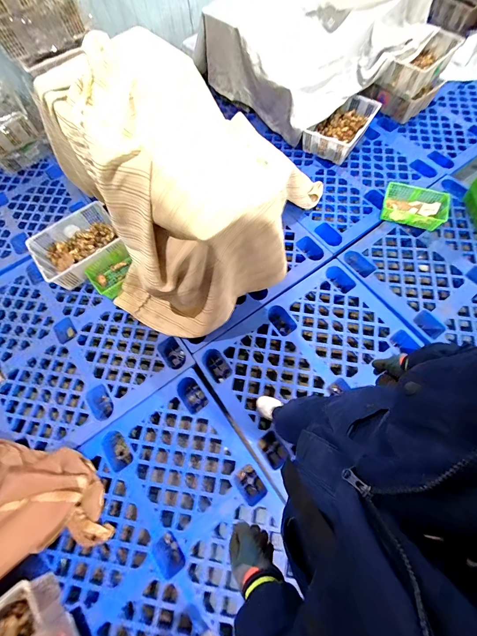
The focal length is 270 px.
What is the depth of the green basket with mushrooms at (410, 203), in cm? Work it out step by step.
Endpoints: (383, 200), (449, 215)
Real span ≈ 38.7 cm
Span in the image = √((449 - 383)² + (215 - 200)²) = 68 px
Depth = focal length × real span / span in the image = 270 × 38.7 / 68 = 153.7 cm
